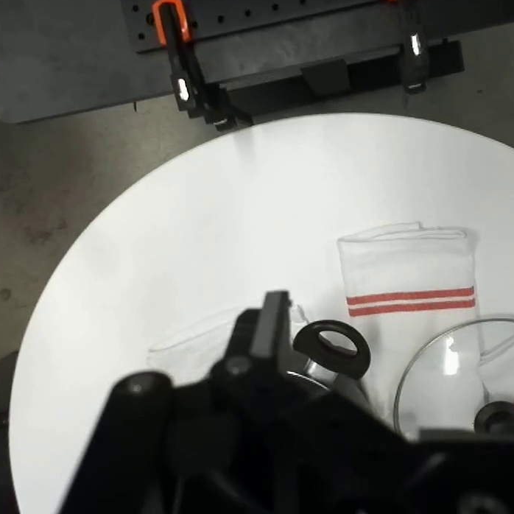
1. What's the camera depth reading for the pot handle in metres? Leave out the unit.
0.570
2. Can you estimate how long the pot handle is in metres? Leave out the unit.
0.081
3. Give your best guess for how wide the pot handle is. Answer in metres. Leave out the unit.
0.051
